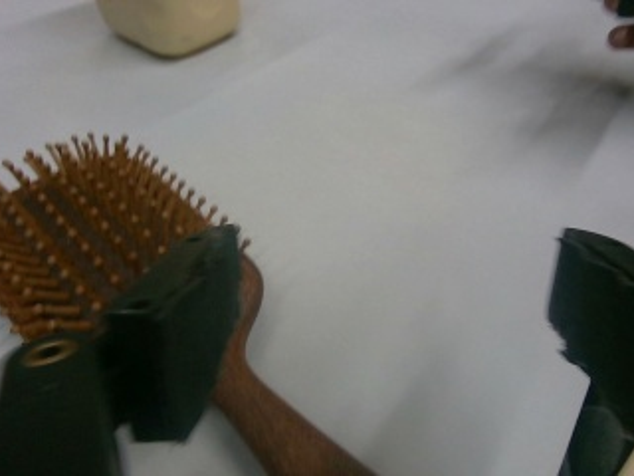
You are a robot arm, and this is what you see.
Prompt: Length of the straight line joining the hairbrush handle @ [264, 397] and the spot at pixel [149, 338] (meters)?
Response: 0.097 meters or so.

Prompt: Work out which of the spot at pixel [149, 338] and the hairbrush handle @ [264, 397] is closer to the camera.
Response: That's the spot at pixel [149, 338].

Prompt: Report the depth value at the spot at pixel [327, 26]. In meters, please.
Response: Roughly 0.369 meters.

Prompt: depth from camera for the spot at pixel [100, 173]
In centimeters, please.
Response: About 20.9 centimeters from the camera.

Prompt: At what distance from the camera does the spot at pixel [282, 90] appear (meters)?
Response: 0.306 meters from the camera.

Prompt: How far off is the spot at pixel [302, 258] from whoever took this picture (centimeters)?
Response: Around 21.3 centimeters.

